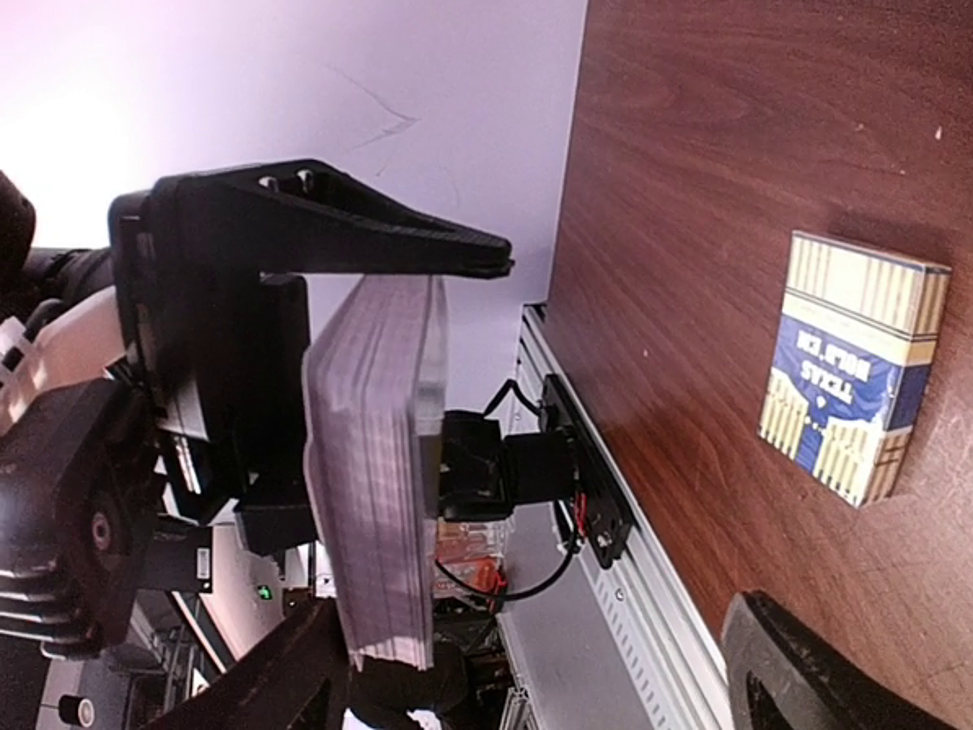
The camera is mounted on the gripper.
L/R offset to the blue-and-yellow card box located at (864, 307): Right by 0.114 m.
